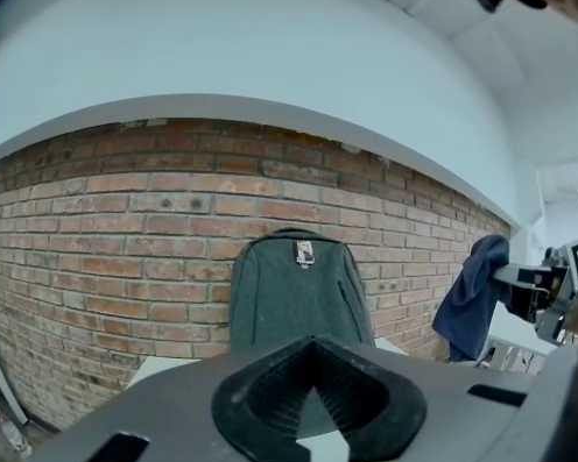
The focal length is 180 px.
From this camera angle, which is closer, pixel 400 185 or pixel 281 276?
pixel 281 276

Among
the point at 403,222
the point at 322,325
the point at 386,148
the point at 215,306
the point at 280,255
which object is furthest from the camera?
the point at 403,222

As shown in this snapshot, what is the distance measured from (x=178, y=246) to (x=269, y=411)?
0.472 meters

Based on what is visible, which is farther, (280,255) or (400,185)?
(400,185)

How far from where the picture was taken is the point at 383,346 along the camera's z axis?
18.86 inches

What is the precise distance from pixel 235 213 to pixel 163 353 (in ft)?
1.523

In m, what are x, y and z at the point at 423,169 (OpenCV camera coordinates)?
(0.505, -0.253, 0.551)

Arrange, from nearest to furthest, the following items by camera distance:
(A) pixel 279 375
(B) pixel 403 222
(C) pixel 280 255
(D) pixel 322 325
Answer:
(A) pixel 279 375 < (D) pixel 322 325 < (C) pixel 280 255 < (B) pixel 403 222

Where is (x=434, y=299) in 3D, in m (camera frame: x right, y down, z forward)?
(0.683, 0.312, 0.624)

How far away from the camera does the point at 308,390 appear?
3.36 inches

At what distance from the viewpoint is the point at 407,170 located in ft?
2.028

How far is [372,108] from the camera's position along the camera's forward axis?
43.0 cm

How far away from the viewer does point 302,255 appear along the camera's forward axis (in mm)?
406

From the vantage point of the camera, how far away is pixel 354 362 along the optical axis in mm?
64

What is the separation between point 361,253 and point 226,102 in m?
0.571

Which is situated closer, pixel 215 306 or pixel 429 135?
pixel 215 306

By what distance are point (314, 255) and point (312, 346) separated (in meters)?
0.329

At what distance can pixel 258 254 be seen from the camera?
389 millimetres

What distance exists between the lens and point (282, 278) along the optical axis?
0.352 metres

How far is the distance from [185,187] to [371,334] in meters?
0.570

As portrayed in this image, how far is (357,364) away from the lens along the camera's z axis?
2.43 inches

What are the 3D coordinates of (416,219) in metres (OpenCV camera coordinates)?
(0.520, -0.060, 0.616)

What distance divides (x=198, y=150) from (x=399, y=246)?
0.735 metres
